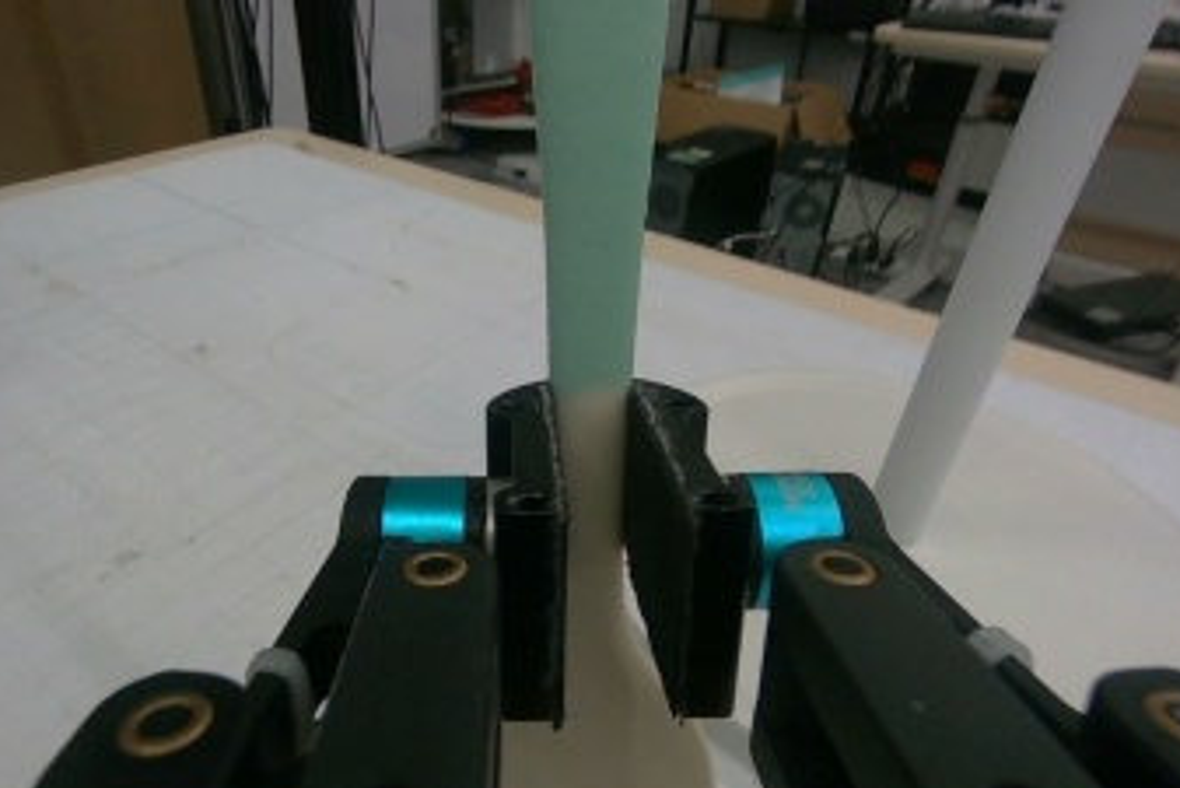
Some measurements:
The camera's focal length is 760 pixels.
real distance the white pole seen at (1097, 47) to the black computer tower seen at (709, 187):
1.548 metres
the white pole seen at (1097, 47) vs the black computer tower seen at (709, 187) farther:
The black computer tower
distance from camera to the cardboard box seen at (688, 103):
2.417 metres
